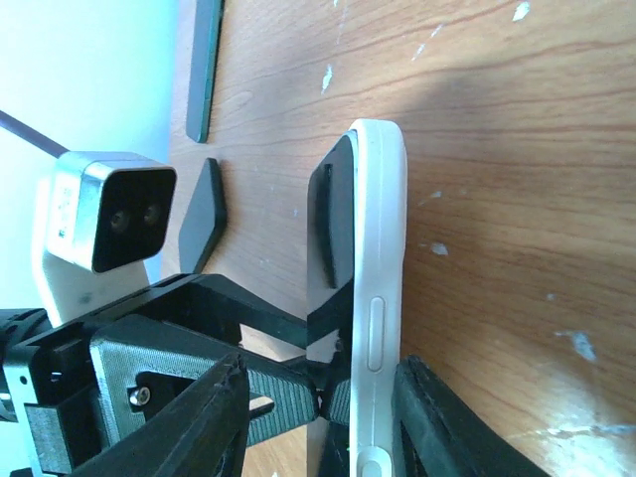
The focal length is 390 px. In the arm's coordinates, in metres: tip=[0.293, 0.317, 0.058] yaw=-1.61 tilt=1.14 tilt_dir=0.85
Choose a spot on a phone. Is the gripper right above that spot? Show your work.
Phone: pixel (356, 199)
Going straight down, the gripper lands at: (459, 351)
Error right in the picture: about 0.008 m, ignoring height (the point only appears left of the landing spot because of the viewpoint)
Error up in the picture: about 0.041 m
Picture right, in the arm's axes = (cos(yaw), sin(yaw)) = (cos(-1.61), sin(-1.61)) = (-0.039, -0.999)
Picture up, in the arm's axes = (-sin(yaw), cos(yaw)) = (0.999, -0.039)
Move = error right * picture right + error up * picture up = 0.008 * (-0.039, -0.999) + 0.041 * (0.999, -0.039) = (0.041, -0.010) m
New position = tip + move = (0.293, 0.317) + (0.041, -0.010) = (0.334, 0.307) m
Length of the move = sqrt(0.041^2 + (-0.010)^2) = 0.042 m
Lined up (within 0.02 m)? 0.042 >= 0.02, so no
